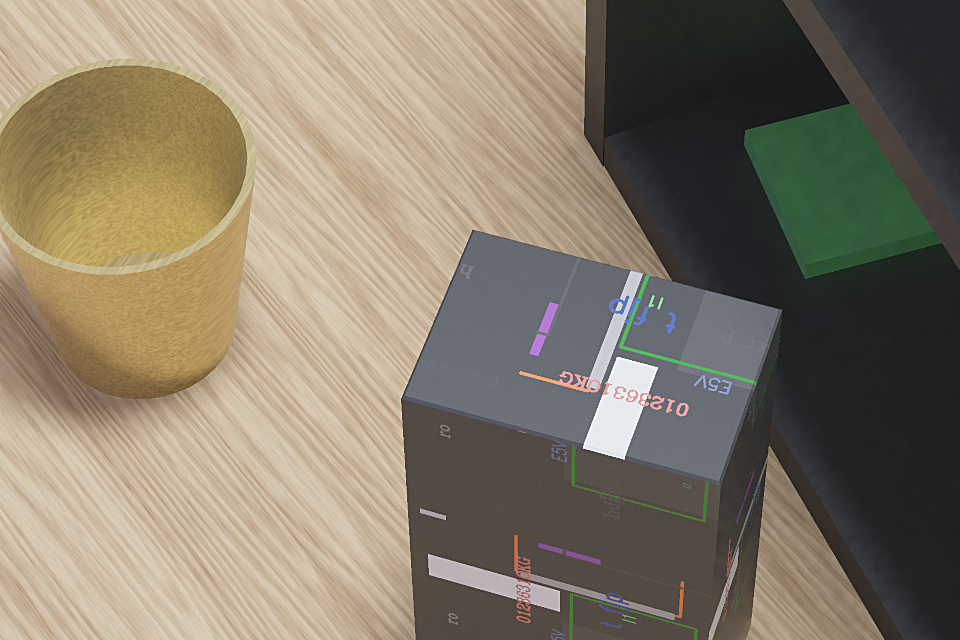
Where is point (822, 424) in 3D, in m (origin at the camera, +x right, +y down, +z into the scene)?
(0.114, 0.035, 1.112)

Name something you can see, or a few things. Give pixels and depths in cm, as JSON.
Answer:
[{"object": "cup", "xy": [129, 202], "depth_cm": 115.5}]

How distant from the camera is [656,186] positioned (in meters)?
1.17

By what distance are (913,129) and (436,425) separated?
155 mm

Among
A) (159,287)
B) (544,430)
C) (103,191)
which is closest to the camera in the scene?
(544,430)

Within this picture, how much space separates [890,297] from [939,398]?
4.4 cm

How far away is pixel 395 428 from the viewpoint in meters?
1.13

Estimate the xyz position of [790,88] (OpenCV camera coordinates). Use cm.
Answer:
(11.1, -8.3, 119.6)

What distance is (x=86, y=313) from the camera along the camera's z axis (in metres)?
1.09

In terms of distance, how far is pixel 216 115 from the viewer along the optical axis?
111.0 centimetres

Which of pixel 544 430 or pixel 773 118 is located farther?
pixel 773 118

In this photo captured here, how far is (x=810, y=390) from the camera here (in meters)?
1.12

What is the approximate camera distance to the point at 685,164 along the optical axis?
3.861 ft

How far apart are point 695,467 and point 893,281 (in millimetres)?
253

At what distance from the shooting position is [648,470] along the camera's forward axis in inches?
36.06

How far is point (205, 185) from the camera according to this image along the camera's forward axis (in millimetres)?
1138

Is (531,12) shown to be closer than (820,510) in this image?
No

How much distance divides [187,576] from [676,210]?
215 mm
